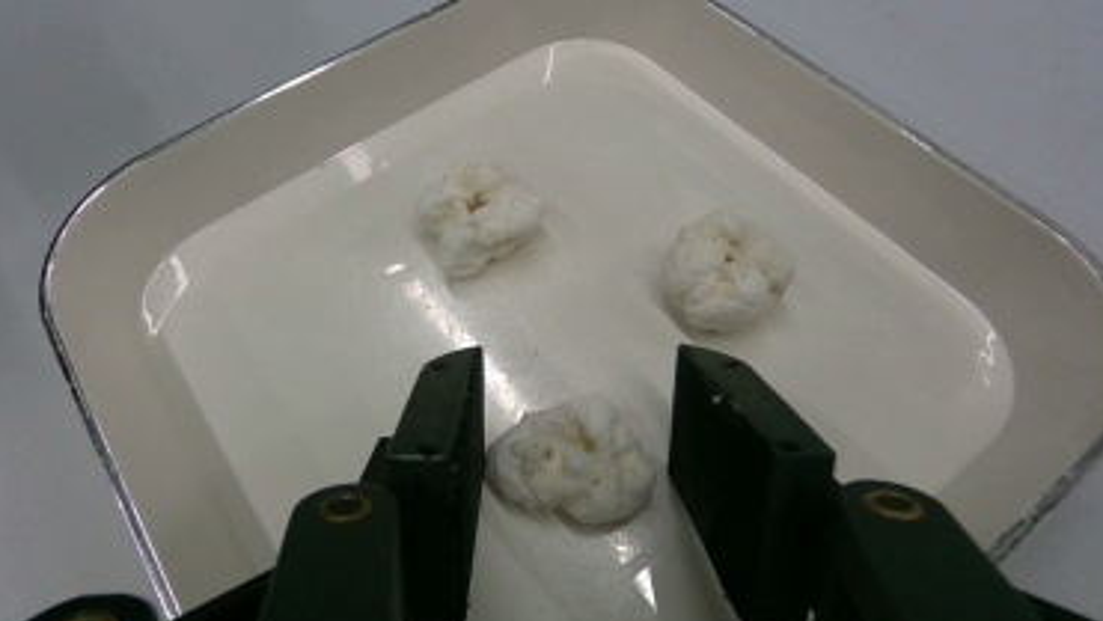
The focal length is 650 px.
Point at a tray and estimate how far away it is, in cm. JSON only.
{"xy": [251, 304], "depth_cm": 13.3}
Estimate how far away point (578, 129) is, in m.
0.15
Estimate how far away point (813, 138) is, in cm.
13.6
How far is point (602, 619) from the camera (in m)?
0.10
